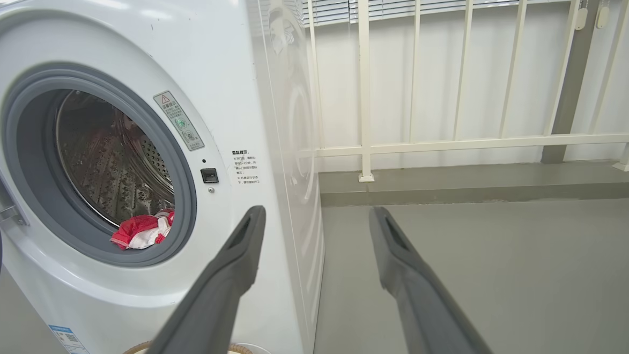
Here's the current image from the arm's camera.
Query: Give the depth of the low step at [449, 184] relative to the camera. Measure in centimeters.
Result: The low step at [449, 184] sits about 111.1 centimeters away.
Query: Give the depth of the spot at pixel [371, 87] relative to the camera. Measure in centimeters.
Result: The spot at pixel [371, 87] sits about 112.5 centimeters away.
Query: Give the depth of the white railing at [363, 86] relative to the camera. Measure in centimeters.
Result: The white railing at [363, 86] sits about 101.2 centimeters away.
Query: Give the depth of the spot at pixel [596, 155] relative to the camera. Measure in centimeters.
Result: The spot at pixel [596, 155] sits about 116.1 centimeters away.
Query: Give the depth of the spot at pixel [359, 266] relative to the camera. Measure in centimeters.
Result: The spot at pixel [359, 266] sits about 81.0 centimeters away.
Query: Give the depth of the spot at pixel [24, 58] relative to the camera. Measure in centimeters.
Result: The spot at pixel [24, 58] sits about 31.8 centimeters away.
